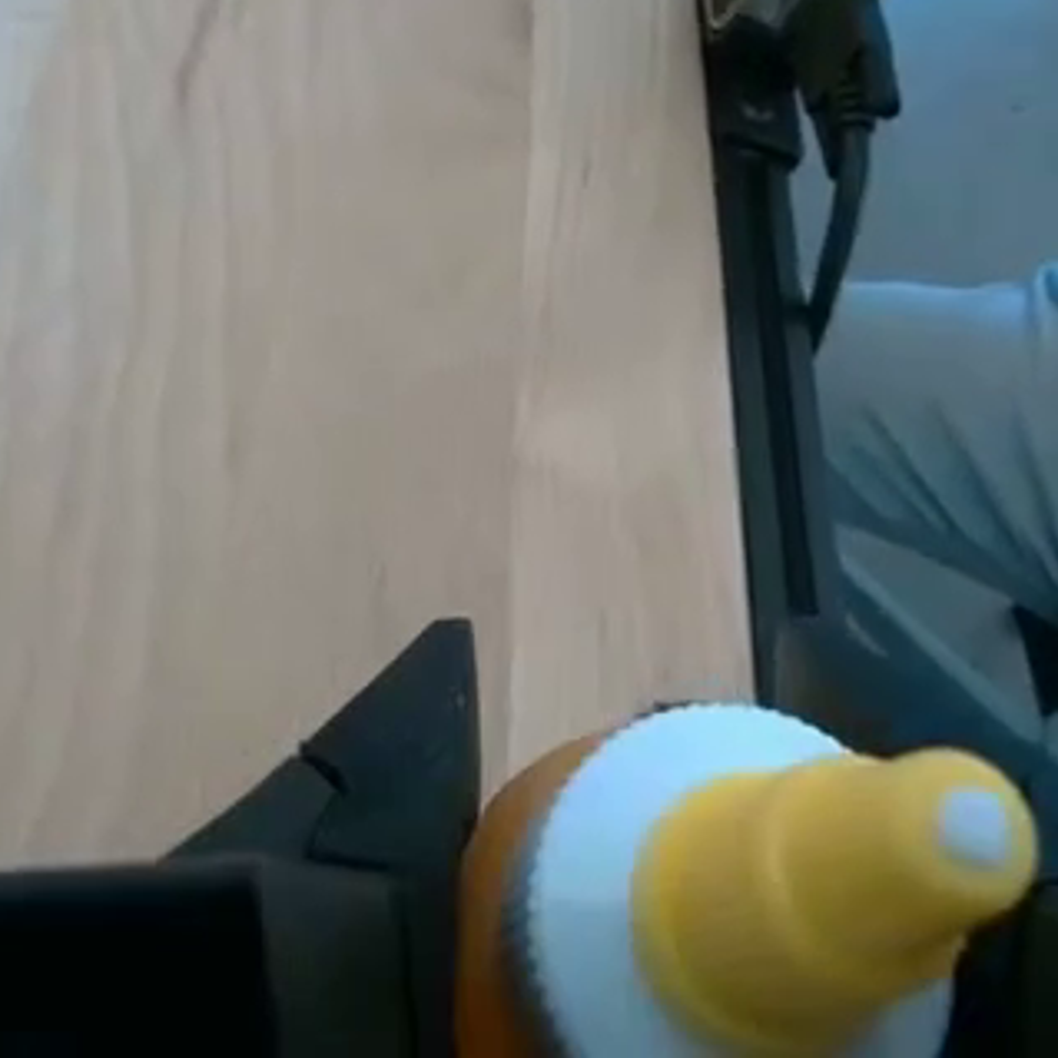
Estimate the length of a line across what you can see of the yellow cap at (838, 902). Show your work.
True span ≈ 2.3 cm
Endpoints: (634, 939), (1033, 868)
Span in pixels = sqrt((1033 - 634)^2 + (939 - 868)^2) = 405 px
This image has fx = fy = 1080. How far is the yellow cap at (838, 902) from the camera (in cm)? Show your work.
Distance = focal length * true span / span in pixels = 1080 * 2.3 / 405 = 6.1 cm
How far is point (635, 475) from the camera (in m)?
0.20
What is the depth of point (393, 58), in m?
0.23
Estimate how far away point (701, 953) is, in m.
0.06
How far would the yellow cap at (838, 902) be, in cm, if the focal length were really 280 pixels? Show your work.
Distance = focal length * true span / span in pixels = 280 * 2.3 / 405 = 1.6 cm
